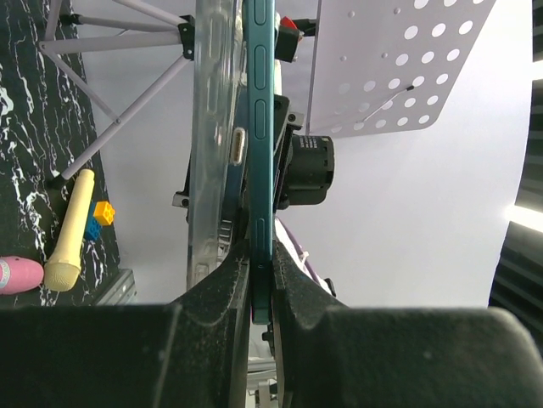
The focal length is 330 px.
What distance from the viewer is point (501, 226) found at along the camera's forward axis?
0.817m

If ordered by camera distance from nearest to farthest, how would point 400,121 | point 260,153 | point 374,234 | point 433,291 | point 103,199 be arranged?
point 260,153 → point 400,121 → point 103,199 → point 374,234 → point 433,291

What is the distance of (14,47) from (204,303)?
23.44 inches

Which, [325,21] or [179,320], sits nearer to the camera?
[179,320]

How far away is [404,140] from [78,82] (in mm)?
643

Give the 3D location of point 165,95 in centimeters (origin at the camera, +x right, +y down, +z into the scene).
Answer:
(-22.1, -24.7, 73.7)

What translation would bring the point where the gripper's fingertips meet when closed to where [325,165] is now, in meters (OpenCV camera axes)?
(0.061, -0.059, 0.176)

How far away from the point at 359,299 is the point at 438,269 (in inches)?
8.52

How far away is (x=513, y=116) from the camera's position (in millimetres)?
725

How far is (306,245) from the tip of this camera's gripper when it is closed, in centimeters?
68.0

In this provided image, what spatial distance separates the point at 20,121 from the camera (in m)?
0.481

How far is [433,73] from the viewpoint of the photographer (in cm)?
55.5

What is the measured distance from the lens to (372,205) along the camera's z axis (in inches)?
31.05

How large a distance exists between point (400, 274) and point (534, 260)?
6.314 feet

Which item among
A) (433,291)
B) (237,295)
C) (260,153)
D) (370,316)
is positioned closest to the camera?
(370,316)

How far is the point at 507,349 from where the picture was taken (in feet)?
0.102

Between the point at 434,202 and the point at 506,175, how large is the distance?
0.577ft

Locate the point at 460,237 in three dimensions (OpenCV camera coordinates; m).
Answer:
(0.487, 0.077, 0.824)

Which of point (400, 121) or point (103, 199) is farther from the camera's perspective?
point (103, 199)

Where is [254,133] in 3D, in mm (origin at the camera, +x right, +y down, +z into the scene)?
(-3, -23, 106)

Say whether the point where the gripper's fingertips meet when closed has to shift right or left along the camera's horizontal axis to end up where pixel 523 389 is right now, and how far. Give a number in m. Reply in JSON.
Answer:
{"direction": "right", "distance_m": 0.025}

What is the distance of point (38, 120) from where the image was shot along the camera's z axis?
0.522 meters

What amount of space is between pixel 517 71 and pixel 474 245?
406mm

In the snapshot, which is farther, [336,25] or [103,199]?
[103,199]

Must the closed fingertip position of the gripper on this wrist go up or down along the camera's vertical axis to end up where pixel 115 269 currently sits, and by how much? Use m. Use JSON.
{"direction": "down", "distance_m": 0.128}

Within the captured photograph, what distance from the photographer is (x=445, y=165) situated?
76.1cm

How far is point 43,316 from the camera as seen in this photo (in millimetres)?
33
